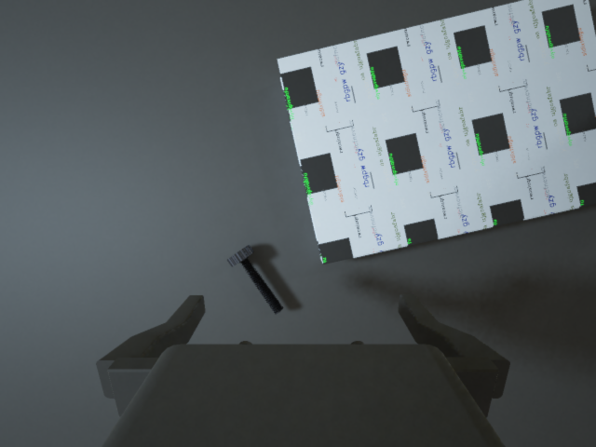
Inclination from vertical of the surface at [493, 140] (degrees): 90
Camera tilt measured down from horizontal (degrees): 88
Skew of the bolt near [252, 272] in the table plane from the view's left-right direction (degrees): 55
